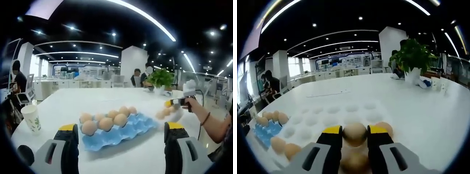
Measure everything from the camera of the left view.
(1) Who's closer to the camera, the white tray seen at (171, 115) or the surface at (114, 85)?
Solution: the white tray seen at (171, 115)
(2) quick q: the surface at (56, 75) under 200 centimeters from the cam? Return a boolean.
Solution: false
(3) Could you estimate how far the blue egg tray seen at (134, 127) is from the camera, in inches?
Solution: 8.4 inches
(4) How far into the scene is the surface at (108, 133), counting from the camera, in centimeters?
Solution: 17.6 centimeters
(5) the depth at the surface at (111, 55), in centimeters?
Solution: 518.8 centimeters
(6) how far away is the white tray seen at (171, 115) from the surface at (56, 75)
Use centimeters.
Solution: 658.6 centimeters
